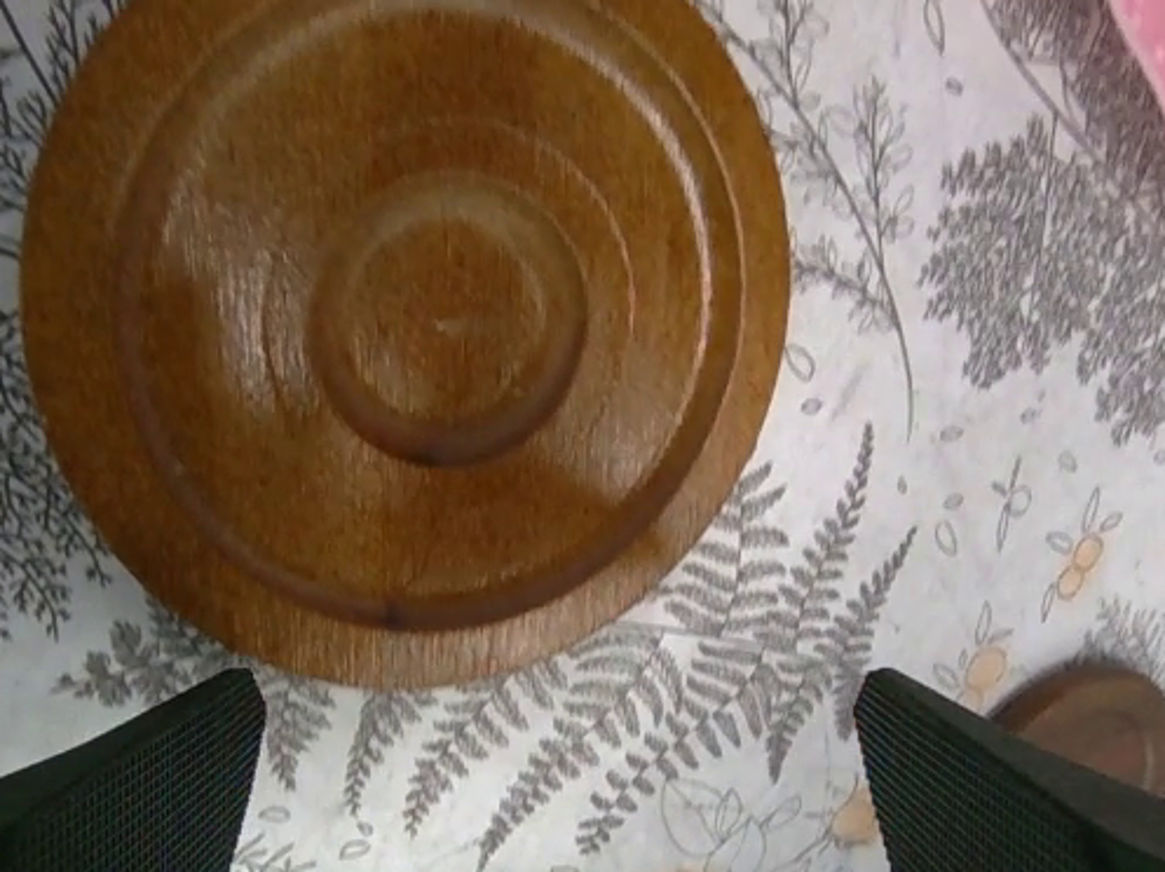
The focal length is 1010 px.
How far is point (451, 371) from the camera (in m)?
0.146
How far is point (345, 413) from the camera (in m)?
0.140
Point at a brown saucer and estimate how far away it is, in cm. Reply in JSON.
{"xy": [402, 261], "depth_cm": 13.7}
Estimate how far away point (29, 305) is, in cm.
11.6
